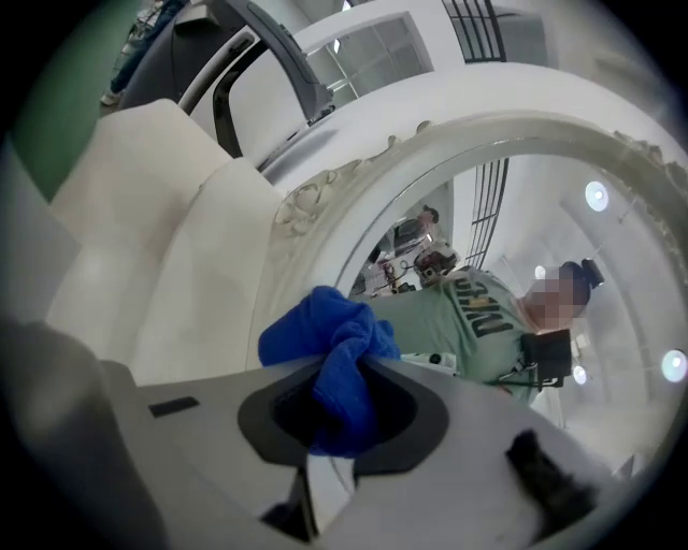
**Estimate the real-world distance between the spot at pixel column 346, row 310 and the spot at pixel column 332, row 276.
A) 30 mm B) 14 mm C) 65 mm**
C

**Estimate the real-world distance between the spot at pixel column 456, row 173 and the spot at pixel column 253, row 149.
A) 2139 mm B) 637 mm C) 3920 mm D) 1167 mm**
B

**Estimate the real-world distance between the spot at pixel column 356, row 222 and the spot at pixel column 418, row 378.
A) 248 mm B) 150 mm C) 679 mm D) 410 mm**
B

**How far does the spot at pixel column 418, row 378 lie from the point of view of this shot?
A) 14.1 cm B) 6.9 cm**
B

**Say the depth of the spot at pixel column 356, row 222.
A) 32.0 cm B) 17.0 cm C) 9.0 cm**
B

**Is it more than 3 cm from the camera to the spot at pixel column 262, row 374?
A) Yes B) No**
A

